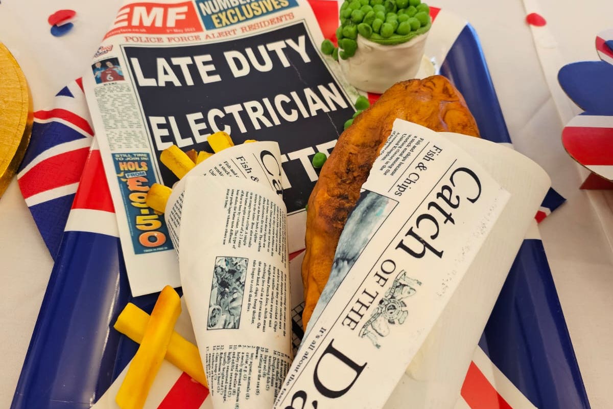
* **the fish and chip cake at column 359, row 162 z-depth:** 48.7 centimeters
